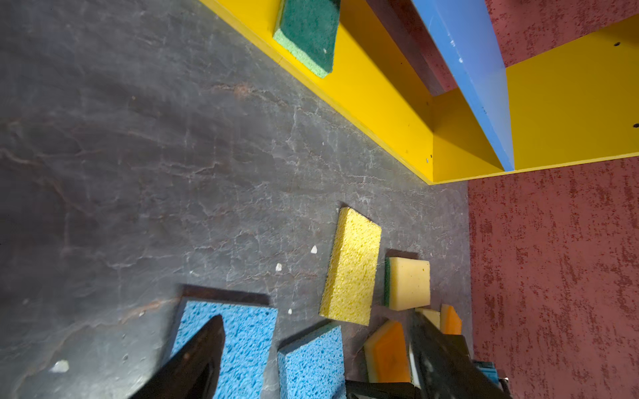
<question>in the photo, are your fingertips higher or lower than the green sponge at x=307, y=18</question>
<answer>The fingertips are lower in the photo.</answer>
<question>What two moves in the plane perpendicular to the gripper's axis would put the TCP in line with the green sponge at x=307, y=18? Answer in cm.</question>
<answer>The alignment correction needed for the green sponge at x=307, y=18 in the gripper's own frame is 0.7 cm left and 14.0 cm up.</answer>
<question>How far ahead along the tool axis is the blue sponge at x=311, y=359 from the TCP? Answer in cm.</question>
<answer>Something like 7.0 cm.</answer>
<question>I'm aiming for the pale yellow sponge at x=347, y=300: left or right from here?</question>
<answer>It's right for the pale yellow sponge at x=347, y=300.</answer>
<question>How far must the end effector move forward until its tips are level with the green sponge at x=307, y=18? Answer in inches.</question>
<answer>9.1 in or so.</answer>
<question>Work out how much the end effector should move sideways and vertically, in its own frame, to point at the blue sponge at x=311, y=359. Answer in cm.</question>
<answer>To center the blue sponge at x=311, y=359 on the tool axis, the gripper moves 0.4 cm left and 14.4 cm down.</answer>
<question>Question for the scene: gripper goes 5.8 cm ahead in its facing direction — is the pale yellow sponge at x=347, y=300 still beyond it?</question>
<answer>Yes</answer>
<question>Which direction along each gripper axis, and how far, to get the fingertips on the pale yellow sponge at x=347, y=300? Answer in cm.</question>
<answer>Go 3.7 cm right, 12.7 cm down and 12.1 cm forward.</answer>
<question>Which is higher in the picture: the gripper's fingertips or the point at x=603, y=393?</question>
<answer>In the picture, the gripper's fingertips appear higher than the point at x=603, y=393.</answer>
